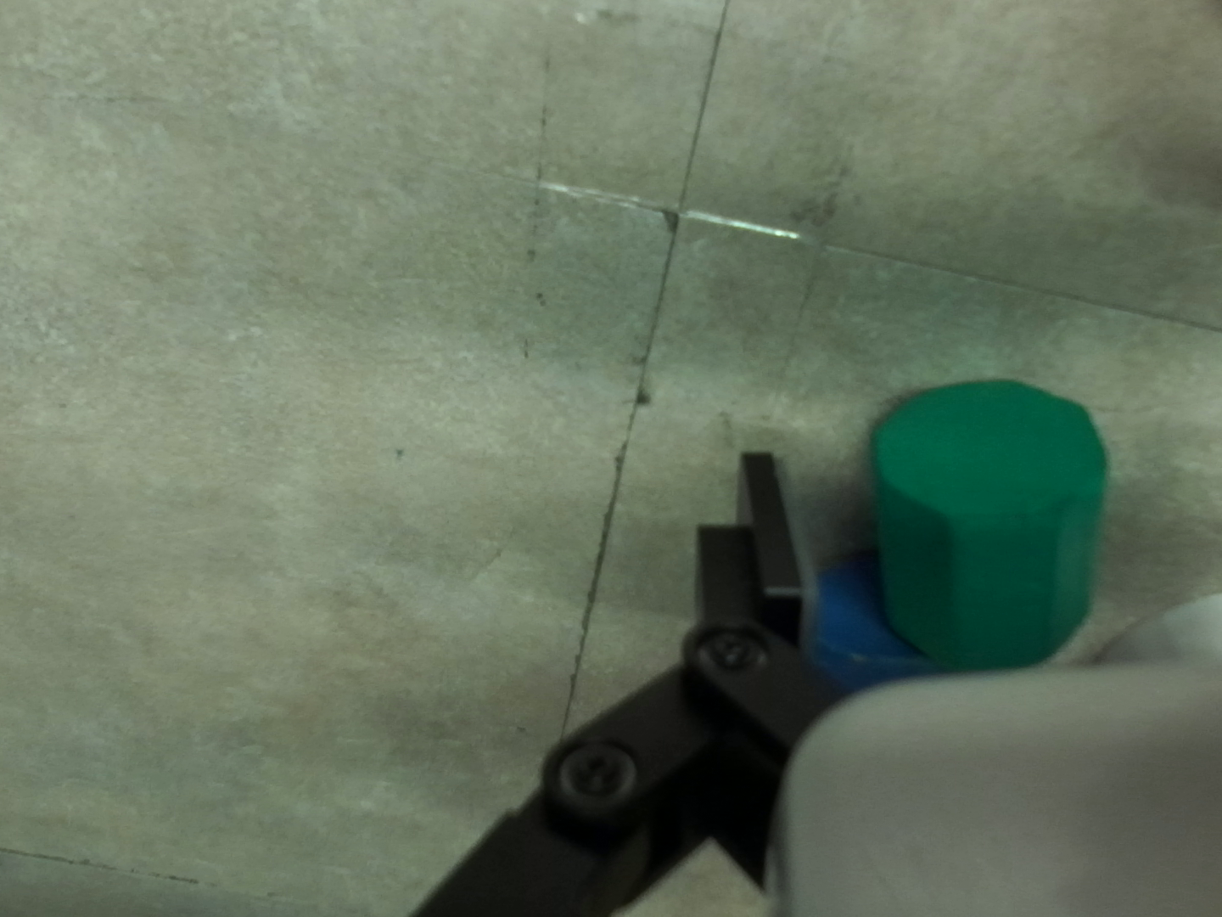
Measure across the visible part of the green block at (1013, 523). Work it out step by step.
Actual size ≈ 3.7 cm
Endpoints: (876, 531), (1101, 519)
Size in the image = √((1101 - 876)² + (531 - 519)²) = 225 px
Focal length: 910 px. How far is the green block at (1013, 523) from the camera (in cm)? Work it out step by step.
Depth = focal length × actual size / size in the image = 910 × 3.7 / 225 = 15.0 cm
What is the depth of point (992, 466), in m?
0.152
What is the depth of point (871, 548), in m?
0.202
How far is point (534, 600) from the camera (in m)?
0.223
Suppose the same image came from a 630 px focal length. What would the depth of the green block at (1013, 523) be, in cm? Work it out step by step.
Depth = focal length × actual size / size in the image = 630 × 3.7 / 225 = 10.4 cm
